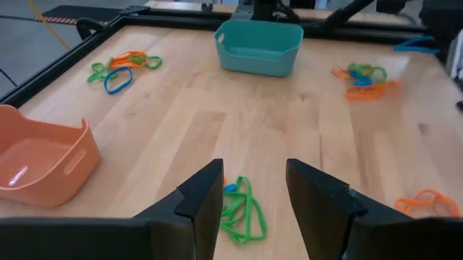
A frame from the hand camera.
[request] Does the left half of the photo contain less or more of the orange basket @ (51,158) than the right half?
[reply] more
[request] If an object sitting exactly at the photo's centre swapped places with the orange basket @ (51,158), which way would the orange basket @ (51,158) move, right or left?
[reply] right
